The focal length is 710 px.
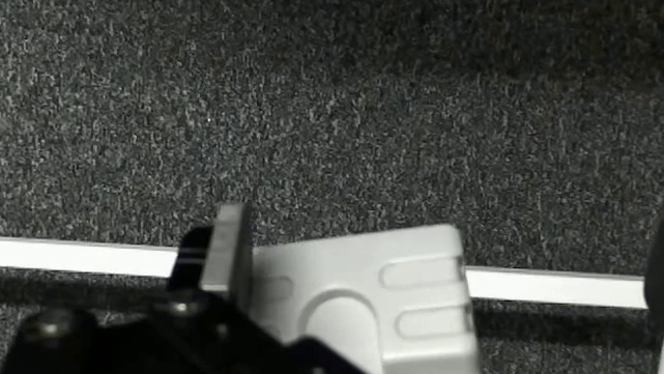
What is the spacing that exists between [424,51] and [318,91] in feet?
0.428

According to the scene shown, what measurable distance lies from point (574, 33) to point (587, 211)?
0.679ft

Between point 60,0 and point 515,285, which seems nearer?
point 515,285

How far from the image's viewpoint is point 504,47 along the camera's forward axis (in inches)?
33.02

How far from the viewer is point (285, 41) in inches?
33.11

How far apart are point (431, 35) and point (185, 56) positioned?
29.0 centimetres

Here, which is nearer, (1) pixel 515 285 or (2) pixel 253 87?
(1) pixel 515 285

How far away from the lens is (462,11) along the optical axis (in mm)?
833

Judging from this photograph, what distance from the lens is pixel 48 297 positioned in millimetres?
892

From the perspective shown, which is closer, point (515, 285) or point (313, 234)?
point (515, 285)

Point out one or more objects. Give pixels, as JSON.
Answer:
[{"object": "eraser", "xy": [427, 279]}]

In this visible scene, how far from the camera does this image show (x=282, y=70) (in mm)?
845

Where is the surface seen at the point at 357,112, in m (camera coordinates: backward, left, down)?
(-0.851, -0.029, -0.088)

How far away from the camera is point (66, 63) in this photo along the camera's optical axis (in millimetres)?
848

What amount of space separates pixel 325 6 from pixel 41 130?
1.250 feet

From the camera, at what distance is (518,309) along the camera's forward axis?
0.884 metres

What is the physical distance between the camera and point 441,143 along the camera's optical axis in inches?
33.66

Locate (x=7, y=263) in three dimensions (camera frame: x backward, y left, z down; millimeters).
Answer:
(-664, 316, 75)
